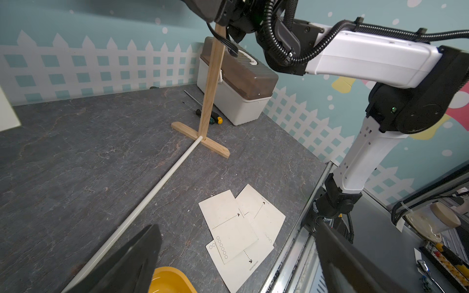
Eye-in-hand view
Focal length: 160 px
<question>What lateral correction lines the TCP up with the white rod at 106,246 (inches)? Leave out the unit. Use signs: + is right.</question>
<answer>-9</answer>
